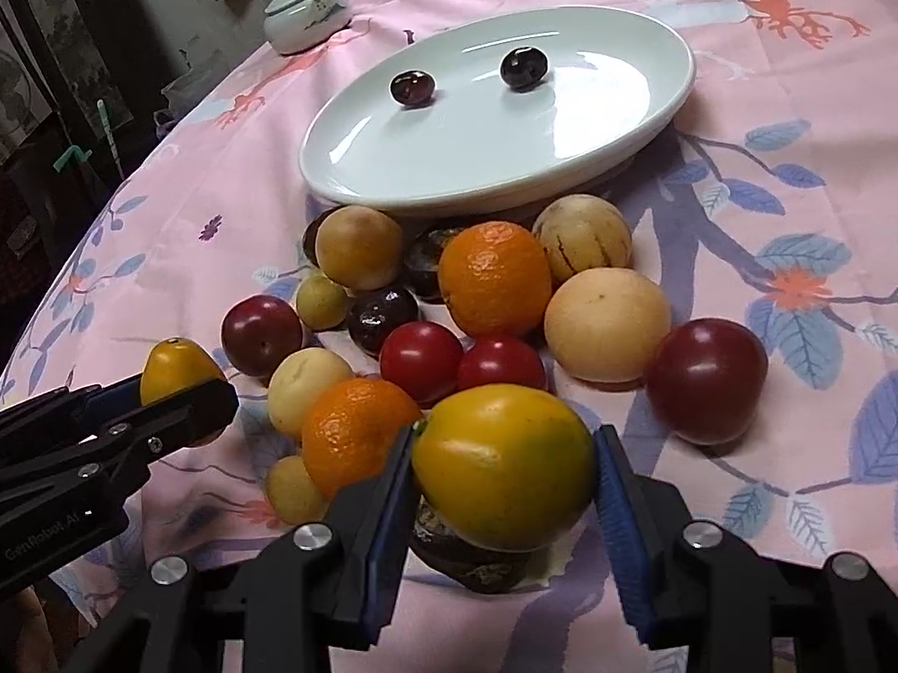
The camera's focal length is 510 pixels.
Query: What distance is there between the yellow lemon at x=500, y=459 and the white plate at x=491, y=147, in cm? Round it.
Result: About 23 centimeters.
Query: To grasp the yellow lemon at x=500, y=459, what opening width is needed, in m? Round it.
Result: About 0.04 meters.
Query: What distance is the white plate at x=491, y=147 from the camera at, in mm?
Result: About 292 millimeters.
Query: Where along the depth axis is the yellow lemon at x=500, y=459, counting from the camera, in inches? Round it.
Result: About 4 inches.
